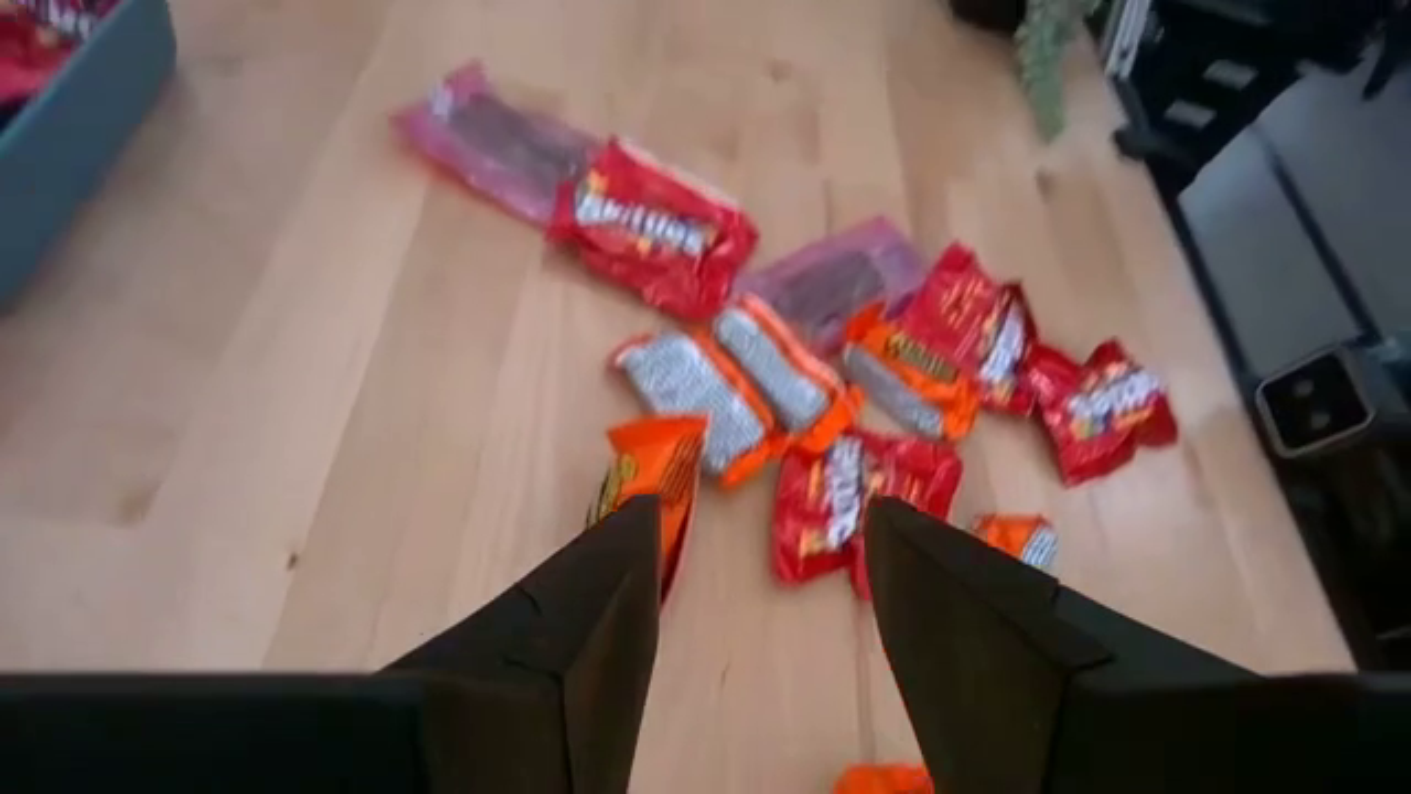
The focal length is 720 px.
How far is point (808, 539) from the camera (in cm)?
25.6
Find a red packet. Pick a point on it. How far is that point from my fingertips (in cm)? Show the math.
Where the fingertips would meet: pixel (778, 529), depth ≈ 11.0 cm
Red packet: pixel (664, 234), depth ≈ 31.6 cm
Ahead = object depth − fingertip depth = 31.6 − 11.0 = 20.6 cm
Right of the fingertips ≈ -3.1 cm
Down from the fingertips ≈ -9.4 cm
Distance = √(ahead² + right² + down²) = √(20.6² + (-3.1)² + (-9.4)²) = 22.9 cm
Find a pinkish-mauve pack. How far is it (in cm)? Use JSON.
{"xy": [512, 151], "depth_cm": 32.8}
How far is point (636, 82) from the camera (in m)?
0.384
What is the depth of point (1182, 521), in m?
0.320
